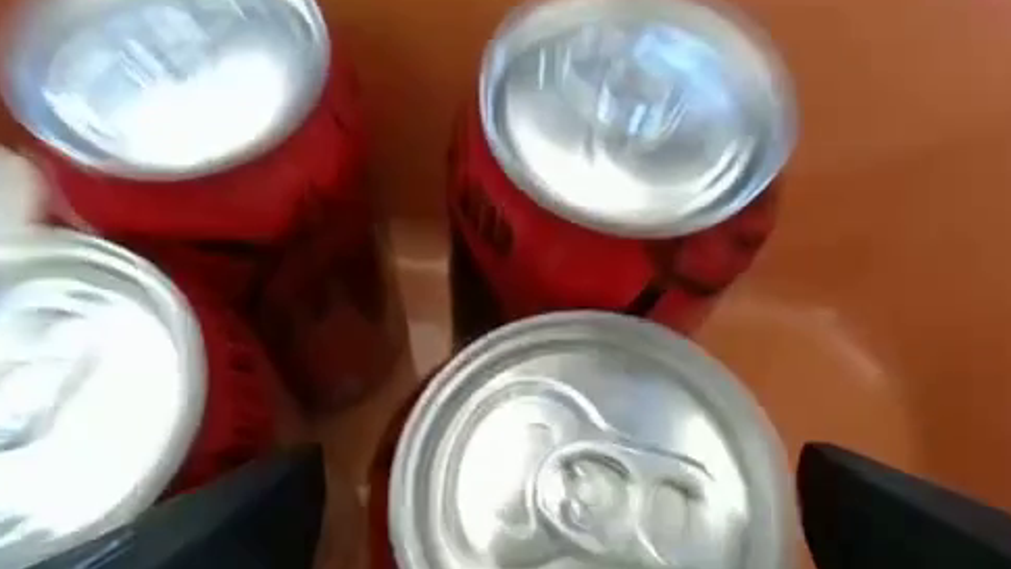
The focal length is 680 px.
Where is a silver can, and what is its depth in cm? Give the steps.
Location: (593, 505)
Endpoints: (390, 515), (793, 515)
Size in pixels = 793 - 390 = 403 px
Physical size ~ 5.6 cm
Depth = focal length * physical size / size in pixels = 680 * 5.6 / 403 = 9.4 cm
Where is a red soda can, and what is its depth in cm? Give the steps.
Location: (618, 157)
Endpoints: (451, 164), (787, 154)
Size in pixels = sqrt((787 - 451)**2 + (164 - 154)**2) = 336 px
Physical size ~ 6.1 cm
Depth = focal length * physical size / size in pixels = 680 * 6.1 / 336 = 12.3 cm
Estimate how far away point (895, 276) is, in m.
0.218
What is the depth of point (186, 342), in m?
0.100
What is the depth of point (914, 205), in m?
0.198
